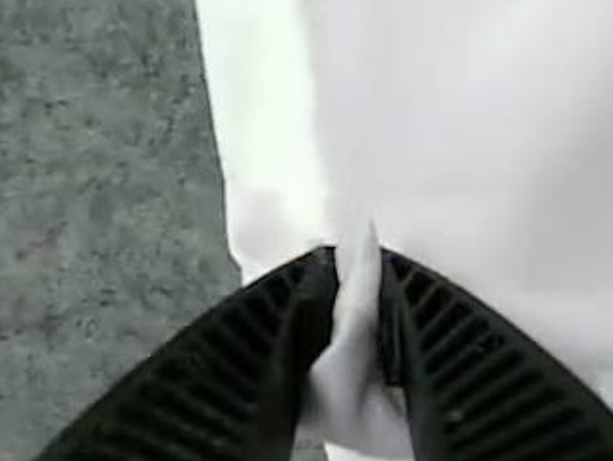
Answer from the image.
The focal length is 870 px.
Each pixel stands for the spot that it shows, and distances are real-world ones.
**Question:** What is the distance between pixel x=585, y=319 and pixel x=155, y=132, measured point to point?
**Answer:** Estimated: 0.080 m.

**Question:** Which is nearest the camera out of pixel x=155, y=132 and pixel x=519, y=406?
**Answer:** That's pixel x=519, y=406.

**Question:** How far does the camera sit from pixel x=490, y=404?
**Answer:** The depth is 0.098 m.

